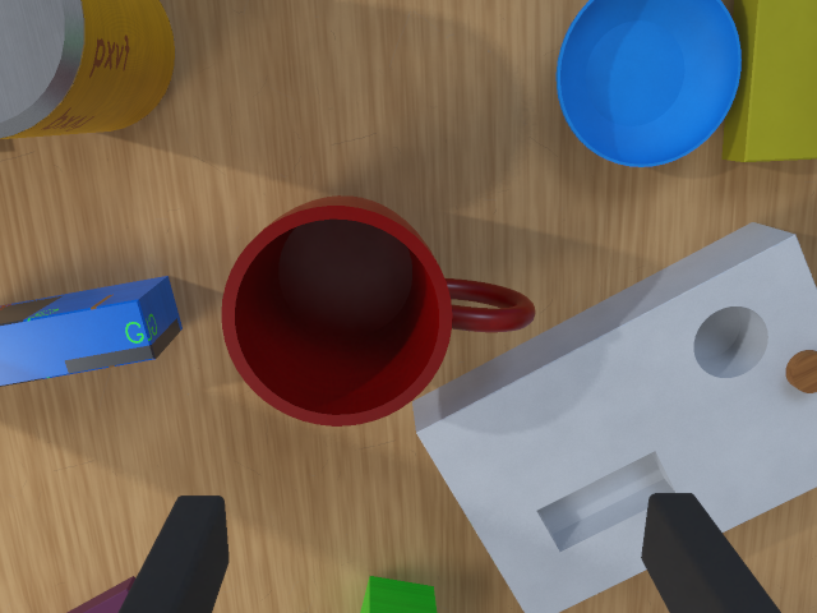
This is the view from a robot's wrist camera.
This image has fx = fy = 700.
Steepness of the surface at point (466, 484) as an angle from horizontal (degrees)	0°
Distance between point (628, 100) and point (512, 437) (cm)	16.7 cm
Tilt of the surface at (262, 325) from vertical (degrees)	4°
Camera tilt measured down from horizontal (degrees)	74°
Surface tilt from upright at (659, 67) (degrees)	90°
